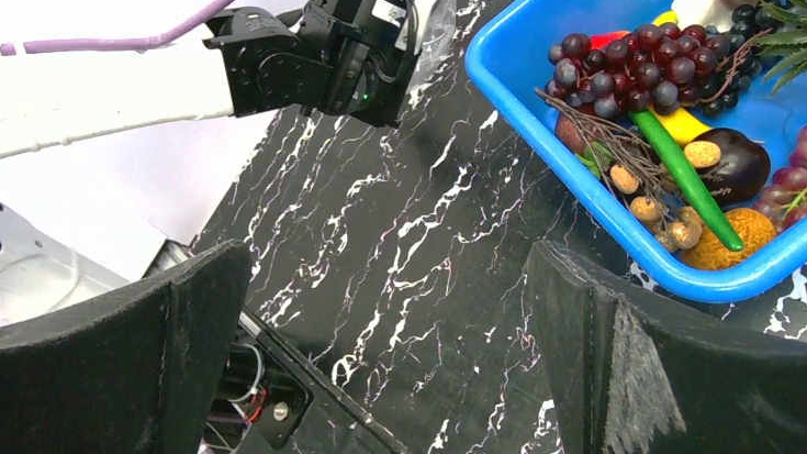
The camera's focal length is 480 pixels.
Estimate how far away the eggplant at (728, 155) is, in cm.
36.0
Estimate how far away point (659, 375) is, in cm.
7.5
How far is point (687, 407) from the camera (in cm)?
6.7
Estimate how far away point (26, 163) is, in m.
0.602
